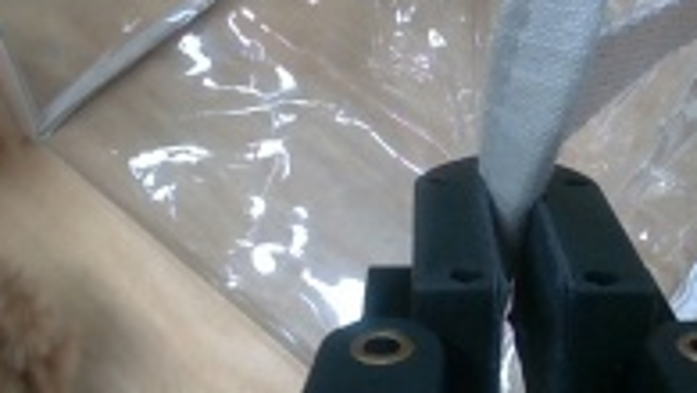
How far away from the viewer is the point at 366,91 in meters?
0.319

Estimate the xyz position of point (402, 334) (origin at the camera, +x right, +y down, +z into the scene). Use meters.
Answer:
(0.005, 0.013, 0.074)

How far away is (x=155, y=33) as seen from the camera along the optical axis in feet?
1.153

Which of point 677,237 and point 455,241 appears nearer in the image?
point 455,241

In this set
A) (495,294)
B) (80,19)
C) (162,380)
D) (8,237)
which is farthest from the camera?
(80,19)

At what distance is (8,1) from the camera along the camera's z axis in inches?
14.88

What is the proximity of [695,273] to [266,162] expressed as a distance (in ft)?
0.529

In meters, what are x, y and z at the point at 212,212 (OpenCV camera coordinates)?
(-0.049, 0.006, 0.293)

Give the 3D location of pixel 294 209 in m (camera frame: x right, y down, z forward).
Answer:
(-0.019, 0.005, 0.289)

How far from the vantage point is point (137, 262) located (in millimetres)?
283

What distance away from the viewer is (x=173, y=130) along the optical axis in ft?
1.041

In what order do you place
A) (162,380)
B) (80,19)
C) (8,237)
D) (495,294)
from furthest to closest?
(80,19)
(8,237)
(162,380)
(495,294)

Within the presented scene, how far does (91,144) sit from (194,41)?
0.065 metres

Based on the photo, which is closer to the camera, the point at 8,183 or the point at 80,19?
the point at 8,183

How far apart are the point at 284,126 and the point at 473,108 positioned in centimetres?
7.6

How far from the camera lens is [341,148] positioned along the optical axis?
303 mm

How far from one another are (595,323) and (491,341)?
0.010m

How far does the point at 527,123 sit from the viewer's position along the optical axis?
9.1 centimetres

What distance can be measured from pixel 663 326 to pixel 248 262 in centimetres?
21.5

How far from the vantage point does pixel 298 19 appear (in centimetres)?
34.9

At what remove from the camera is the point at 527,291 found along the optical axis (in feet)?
0.306

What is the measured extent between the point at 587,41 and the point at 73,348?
0.194 m

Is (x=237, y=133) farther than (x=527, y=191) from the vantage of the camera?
Yes
